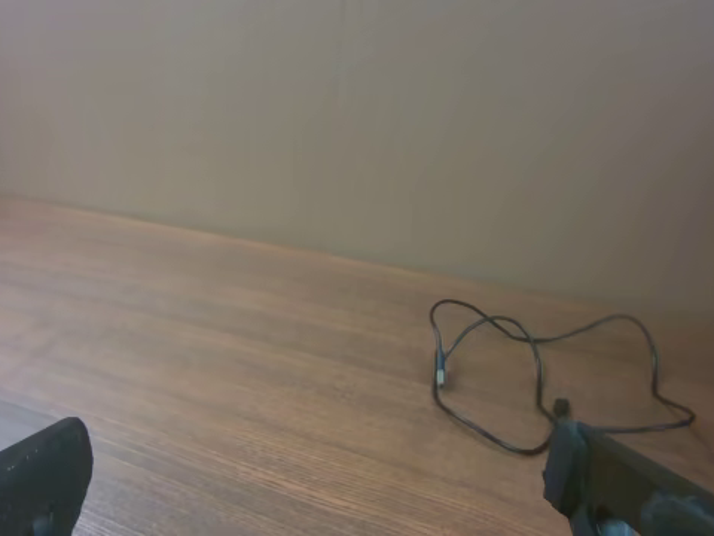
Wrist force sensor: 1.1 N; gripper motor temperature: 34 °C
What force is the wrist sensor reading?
The wrist force sensor reads 1.1 N.
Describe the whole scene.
A brown wood-grain surface stretches across the view and meets a plain greyish-beige wall behind it. A thin dark cable with a metal-tipped connector lies in loose loops on the right side, and the rest of the surface is mostly bare. Dark gripper fingers reach in from the two bottom corners.
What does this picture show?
A thin dark cable lies loosely looped on a brown wood-grain surface in front of a plain wall, with dark gripper fingers at the bottom corners.
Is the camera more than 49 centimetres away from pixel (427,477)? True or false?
False
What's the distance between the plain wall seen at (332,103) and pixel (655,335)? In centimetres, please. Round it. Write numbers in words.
Forty-five centimetres
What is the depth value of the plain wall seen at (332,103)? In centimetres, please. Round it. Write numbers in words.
Sixty centimetres
